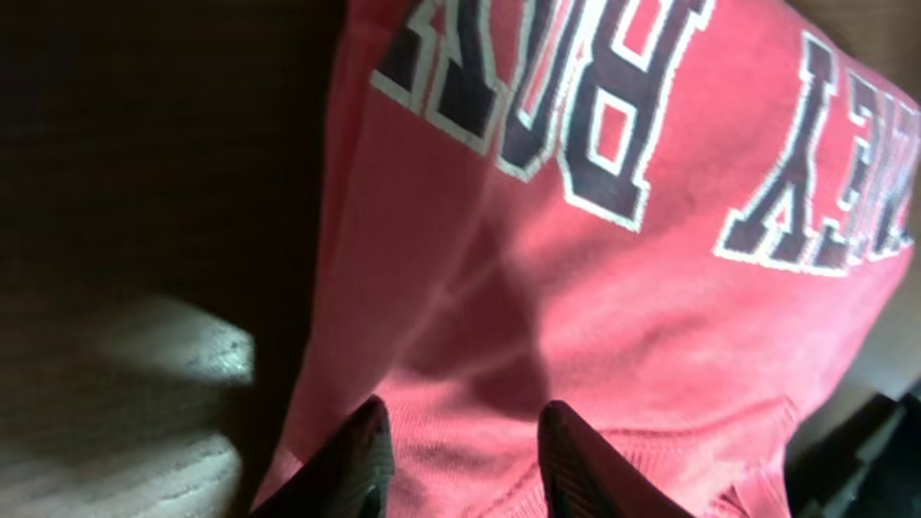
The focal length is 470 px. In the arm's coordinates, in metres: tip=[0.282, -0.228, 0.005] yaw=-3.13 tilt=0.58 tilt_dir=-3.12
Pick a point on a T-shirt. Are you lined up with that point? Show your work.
T-shirt: pixel (615, 242)
Spot straight below the gripper: (423, 382)
Error right in the picture ≈ 0.056 m
Error up in the picture ≈ 0.023 m
Picture right, in the arm's axes = (cos(yaw), sin(yaw)) = (cos(-3.13), sin(-3.13)) = (-1.000, -0.012)
Picture up, in the arm's axes = (-sin(yaw), cos(yaw)) = (0.012, -1.000)
Move = error right × picture right + error up × picture up = 0.056 × (-1.000, -0.012) + 0.023 × (0.012, -1.000) = (-0.056, -0.024) m
New position = tip + move = (0.282, -0.228) + (-0.056, -0.024) = (0.226, -0.252) m
Length of the move = √((-0.056)² + (-0.024)²) = 0.061 m
Lined up (within 0.02 m)? 0.061 ≥ 0.02, so no
